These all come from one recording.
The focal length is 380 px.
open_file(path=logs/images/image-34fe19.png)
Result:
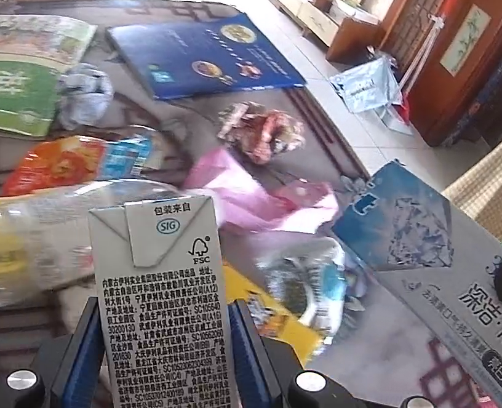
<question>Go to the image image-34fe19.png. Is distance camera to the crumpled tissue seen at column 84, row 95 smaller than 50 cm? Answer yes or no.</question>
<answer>yes</answer>
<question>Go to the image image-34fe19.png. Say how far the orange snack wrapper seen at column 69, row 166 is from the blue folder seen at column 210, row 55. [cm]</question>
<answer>around 32.7 cm</answer>
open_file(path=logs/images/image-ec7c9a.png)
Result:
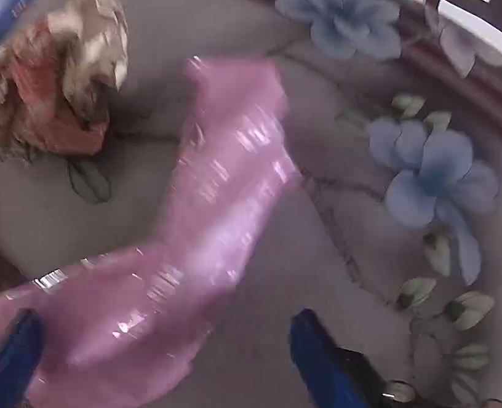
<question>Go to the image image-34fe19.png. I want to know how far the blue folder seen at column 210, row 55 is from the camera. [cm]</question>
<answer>around 51.6 cm</answer>
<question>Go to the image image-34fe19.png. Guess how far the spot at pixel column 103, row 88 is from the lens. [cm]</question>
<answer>around 34.9 cm</answer>
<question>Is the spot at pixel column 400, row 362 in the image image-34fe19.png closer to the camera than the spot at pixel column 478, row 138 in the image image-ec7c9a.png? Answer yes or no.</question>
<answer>no</answer>
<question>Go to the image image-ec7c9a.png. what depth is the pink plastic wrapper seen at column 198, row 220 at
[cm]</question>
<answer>around 11.3 cm</answer>
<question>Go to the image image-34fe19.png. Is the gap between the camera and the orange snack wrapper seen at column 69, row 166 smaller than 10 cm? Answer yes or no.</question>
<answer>no</answer>
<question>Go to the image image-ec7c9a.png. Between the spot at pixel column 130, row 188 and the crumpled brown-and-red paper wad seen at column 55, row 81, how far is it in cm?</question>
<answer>around 5.9 cm</answer>
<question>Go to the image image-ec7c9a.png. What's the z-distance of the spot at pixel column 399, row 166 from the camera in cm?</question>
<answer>around 15.9 cm</answer>
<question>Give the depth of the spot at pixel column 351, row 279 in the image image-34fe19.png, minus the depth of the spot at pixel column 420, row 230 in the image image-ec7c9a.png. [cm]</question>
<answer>21.3 cm</answer>
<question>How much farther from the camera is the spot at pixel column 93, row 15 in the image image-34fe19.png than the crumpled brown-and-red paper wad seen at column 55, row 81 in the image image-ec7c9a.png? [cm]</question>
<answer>38.5 cm</answer>
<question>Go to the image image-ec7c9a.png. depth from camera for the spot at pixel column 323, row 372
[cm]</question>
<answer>around 10.1 cm</answer>
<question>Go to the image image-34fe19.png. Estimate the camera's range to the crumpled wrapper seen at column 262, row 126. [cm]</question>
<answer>around 38.6 cm</answer>
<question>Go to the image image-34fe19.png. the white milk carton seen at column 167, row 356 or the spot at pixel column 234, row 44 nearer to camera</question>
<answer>the white milk carton seen at column 167, row 356</answer>
